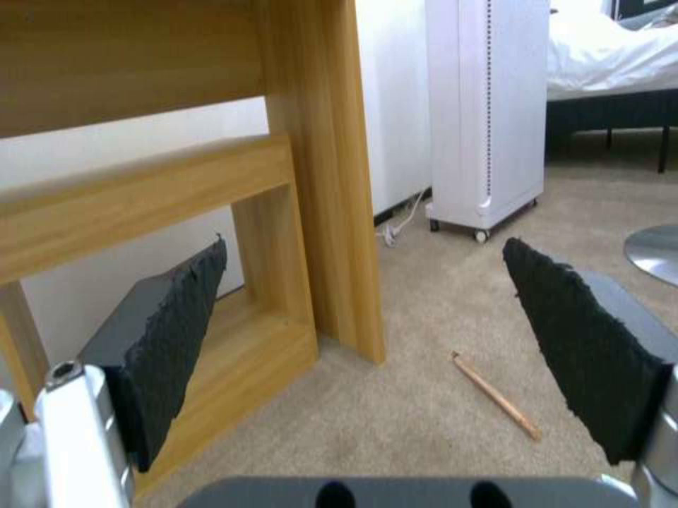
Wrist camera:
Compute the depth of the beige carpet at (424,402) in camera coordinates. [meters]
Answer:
0.780 m
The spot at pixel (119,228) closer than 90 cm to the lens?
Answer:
yes
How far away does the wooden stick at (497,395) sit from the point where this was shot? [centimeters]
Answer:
74.1 cm
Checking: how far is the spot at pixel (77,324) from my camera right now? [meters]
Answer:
1.006 m
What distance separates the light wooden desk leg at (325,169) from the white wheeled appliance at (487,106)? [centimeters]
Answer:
75.7 cm
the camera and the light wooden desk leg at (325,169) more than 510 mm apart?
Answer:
yes
